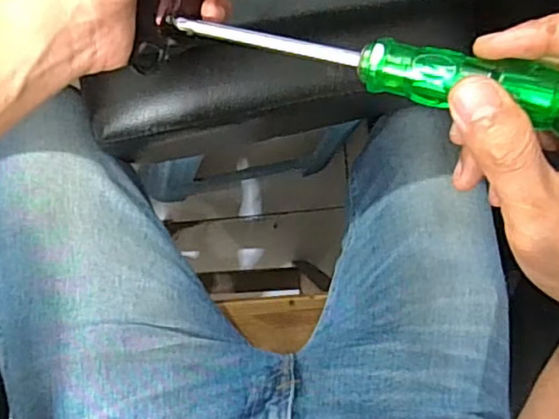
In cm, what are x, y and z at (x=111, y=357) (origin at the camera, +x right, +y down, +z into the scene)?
(-13.3, 11.8, 47.9)

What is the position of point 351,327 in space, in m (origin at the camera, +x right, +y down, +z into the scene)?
(0.065, 0.107, 0.550)

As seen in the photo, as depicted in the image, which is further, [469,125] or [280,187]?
[280,187]

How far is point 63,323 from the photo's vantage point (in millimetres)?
478

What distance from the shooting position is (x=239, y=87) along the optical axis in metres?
0.502

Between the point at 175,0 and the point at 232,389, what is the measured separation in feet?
1.033

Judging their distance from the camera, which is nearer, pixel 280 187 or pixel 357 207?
pixel 357 207

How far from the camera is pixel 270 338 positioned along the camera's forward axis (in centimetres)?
63.0

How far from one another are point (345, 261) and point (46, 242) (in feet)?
0.929

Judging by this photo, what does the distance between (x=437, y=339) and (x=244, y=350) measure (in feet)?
0.552

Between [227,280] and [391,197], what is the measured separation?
1.418 ft

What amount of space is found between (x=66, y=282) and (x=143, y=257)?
0.070 meters

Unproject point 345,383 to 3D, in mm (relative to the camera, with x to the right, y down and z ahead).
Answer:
(55, 144, 502)

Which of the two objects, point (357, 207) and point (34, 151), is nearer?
point (34, 151)

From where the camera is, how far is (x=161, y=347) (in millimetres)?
492

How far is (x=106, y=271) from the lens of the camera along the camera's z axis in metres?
0.500

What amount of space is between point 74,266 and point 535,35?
0.389 meters

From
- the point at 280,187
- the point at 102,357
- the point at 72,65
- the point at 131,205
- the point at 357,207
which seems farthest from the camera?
the point at 280,187

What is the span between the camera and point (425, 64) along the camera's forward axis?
0.247 meters

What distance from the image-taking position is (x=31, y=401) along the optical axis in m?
0.481

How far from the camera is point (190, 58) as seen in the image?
1.608 feet

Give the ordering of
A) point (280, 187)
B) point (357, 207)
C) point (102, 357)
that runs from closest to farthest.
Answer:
point (102, 357) → point (357, 207) → point (280, 187)

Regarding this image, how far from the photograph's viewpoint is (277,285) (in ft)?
3.184
